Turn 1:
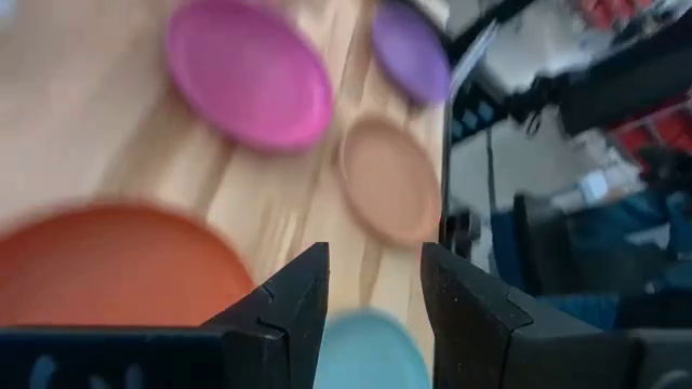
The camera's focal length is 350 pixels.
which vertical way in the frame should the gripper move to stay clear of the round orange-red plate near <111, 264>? up
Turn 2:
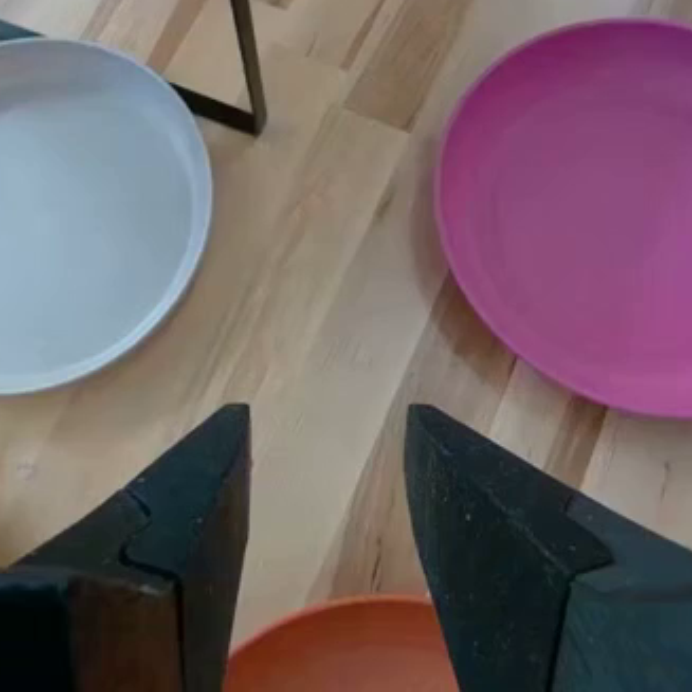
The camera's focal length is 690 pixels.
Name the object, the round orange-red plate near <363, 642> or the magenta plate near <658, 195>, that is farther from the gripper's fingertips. the magenta plate
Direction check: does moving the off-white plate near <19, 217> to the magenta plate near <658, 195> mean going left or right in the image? right
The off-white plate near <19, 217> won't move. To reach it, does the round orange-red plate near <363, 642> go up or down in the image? up
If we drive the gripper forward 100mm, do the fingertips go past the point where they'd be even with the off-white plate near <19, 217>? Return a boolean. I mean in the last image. false
